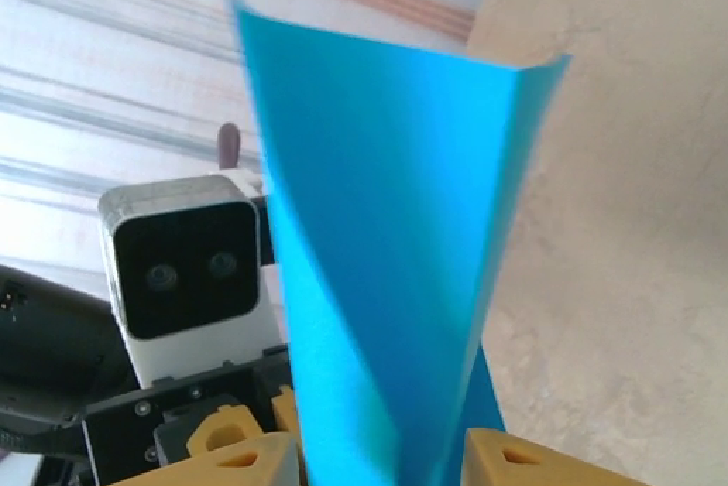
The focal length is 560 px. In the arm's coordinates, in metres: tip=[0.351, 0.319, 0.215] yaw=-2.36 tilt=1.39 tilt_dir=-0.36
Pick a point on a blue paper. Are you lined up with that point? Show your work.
Blue paper: pixel (363, 233)
Spot straight below the gripper: (387, 456)
Gap right in the image ≈ 0.023 m (measured parallel to the ground, though from here the point appears left of the landing spot)
Gap up in the image ≈ 0.026 m
Image right, in the arm's axes = (cos(yaw), sin(yaw)) = (cos(-2.36), sin(-2.36)) = (-0.710, -0.704)
Image up, in the arm's axes = (-sin(yaw), cos(yaw)) = (0.704, -0.710)
Move = gap right × image right + gap up × image up = 0.023 × (-0.710, -0.704) + 0.026 × (0.704, -0.710) = (0.002, -0.035) m
Target = tip + move = (0.351, 0.319) + (0.002, -0.035) = (0.353, 0.284) m
Length of the move = √(0.002² + (-0.035)²) = 0.035 m
Lined up (within 0.02 m)? 0.035 ≥ 0.02, so no
